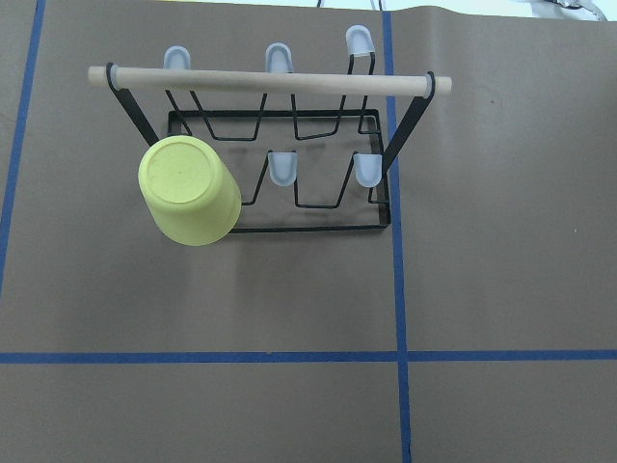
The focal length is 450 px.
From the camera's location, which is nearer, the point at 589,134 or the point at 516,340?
the point at 516,340

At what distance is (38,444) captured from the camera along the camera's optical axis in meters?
0.414

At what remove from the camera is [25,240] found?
45.2 cm

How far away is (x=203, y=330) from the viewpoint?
0.444 m

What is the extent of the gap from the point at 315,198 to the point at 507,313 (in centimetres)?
23.4

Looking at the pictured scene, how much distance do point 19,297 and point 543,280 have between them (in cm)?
53.6

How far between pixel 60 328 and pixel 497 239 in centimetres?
45.7

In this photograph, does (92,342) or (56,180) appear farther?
(56,180)

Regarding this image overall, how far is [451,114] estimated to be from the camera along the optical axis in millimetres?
511

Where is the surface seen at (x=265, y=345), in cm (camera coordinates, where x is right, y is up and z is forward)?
(-4.3, -11.2, 44.4)

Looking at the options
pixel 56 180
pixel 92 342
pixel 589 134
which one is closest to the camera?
pixel 92 342

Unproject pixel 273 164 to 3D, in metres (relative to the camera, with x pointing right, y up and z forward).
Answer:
(-0.025, 0.050, 0.321)

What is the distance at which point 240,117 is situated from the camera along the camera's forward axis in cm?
49.4

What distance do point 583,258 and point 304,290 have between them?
305 millimetres

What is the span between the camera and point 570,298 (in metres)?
0.473

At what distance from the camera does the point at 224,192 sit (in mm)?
328

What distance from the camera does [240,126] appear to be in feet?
1.615

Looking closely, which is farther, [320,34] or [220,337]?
[320,34]

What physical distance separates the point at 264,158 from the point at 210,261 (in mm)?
125

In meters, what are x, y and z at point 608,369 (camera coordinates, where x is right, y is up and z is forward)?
(0.310, -0.141, 0.459)

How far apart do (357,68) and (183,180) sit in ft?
0.974

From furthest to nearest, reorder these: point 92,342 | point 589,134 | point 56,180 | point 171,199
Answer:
point 589,134
point 56,180
point 92,342
point 171,199

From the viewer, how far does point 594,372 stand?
458 mm
